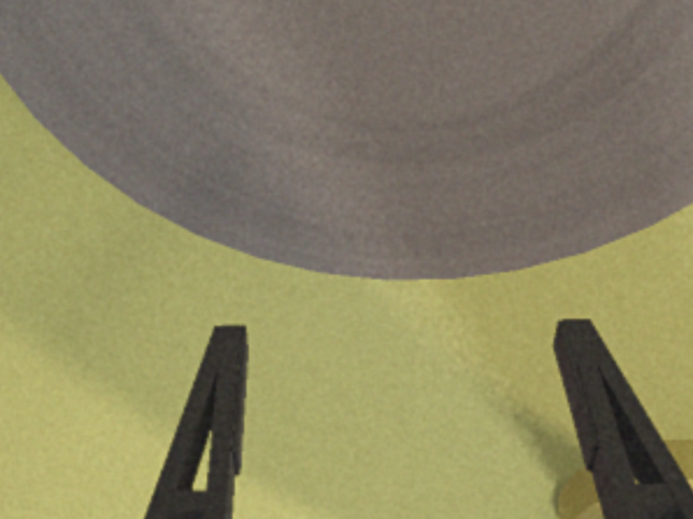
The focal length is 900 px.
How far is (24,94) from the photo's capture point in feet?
0.771

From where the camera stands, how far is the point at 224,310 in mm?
325

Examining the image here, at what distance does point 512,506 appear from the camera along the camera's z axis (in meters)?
0.405

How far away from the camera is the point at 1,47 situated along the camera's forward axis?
0.225m

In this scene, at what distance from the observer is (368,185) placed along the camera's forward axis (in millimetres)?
266

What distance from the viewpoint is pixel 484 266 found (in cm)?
27.4
